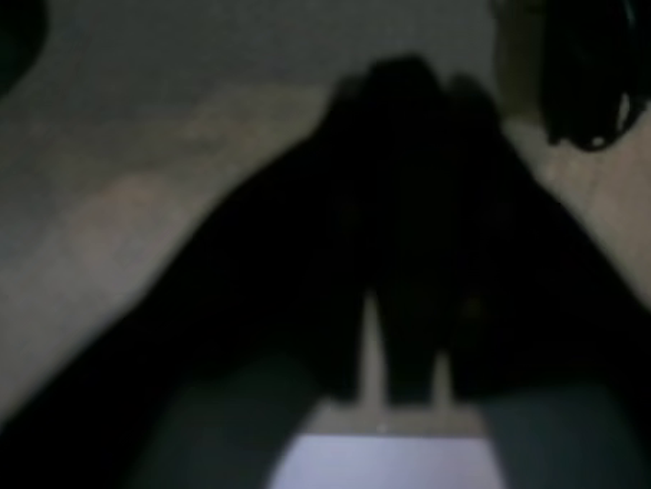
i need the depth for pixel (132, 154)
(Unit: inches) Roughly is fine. 22 inches
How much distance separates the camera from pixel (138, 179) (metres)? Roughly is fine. 0.58 metres
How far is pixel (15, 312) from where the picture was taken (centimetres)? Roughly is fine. 70 centimetres
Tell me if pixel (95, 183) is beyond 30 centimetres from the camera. Yes
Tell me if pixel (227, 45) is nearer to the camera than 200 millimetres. No
